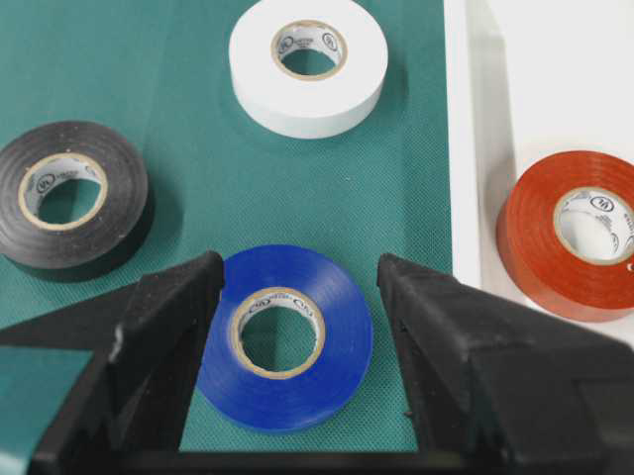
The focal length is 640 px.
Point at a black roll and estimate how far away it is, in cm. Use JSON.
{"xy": [57, 152], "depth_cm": 27.7}
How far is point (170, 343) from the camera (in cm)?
11.4
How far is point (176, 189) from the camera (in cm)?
29.3
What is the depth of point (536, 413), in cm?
7.8
